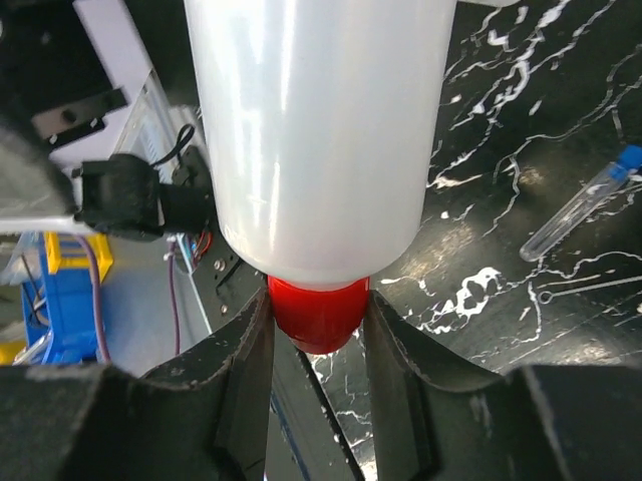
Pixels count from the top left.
Q1. the depth at the spot at <121, 317> in mm?
A1. 691

Q2. How far is the spot at <512, 331> from where the picture was taken in mm?
A2. 270

Q3. Next, the distance between the spot at <121, 317> and the spot at <238, 412>. I need it in mm.
A3. 711

Q4. Find the distance between the spot at <50, 320> and the camera. I need it in mm.
A4. 676

